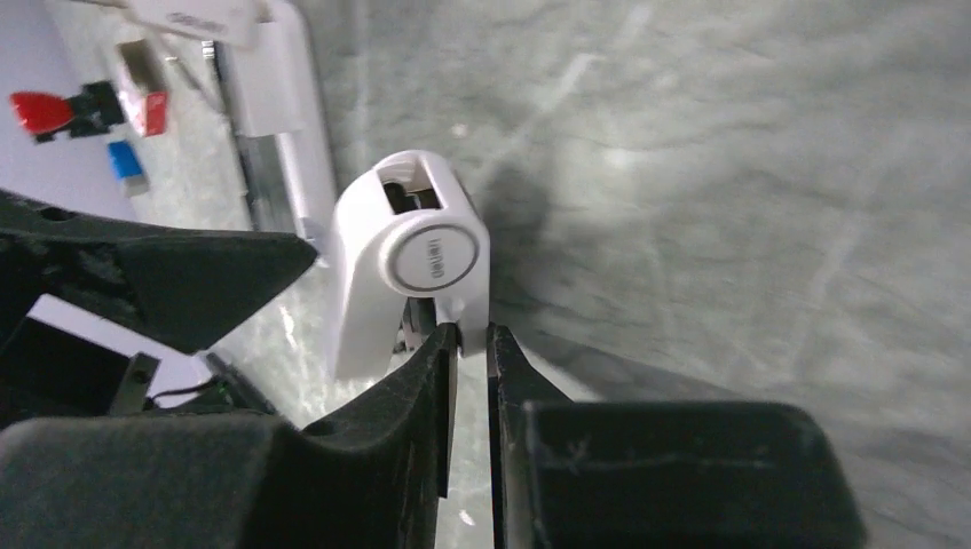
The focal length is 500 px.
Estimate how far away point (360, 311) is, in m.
0.127
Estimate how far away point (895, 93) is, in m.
0.070
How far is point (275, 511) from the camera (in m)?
0.035
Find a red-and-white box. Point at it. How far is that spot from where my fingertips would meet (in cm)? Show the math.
Where the fingertips would meet: at (475, 334), depth: about 14.9 cm
Red-and-white box: at (140, 80), depth: about 33.0 cm
Ahead = object depth - fingertip depth = 33.0 - 14.9 = 18.1 cm
Right of the fingertips: about -23.2 cm
Down from the fingertips: about -14.7 cm
Distance = sqrt(ahead^2 + right^2 + down^2) = sqrt(18.1^2 + (-23.2)^2 + (-14.7)^2) = 32.9 cm
